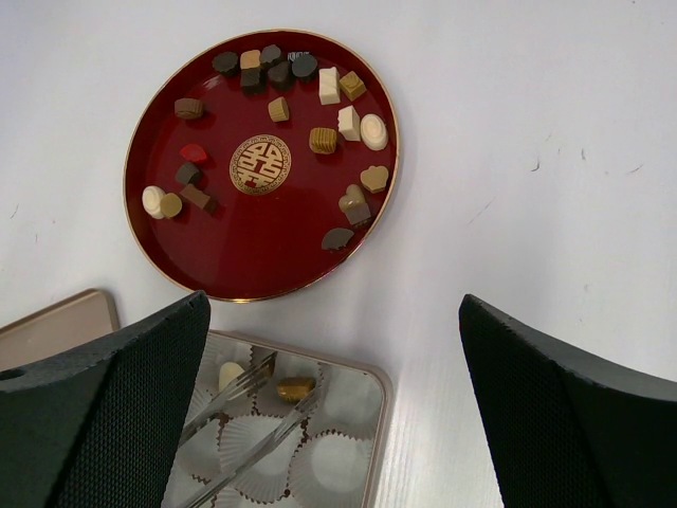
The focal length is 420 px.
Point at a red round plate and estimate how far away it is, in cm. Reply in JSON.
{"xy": [257, 249], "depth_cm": 42.3}
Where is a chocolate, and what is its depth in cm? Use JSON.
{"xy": [304, 68], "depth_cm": 45.5}
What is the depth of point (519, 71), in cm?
41.8
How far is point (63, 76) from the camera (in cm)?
54.6
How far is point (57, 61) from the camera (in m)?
0.56
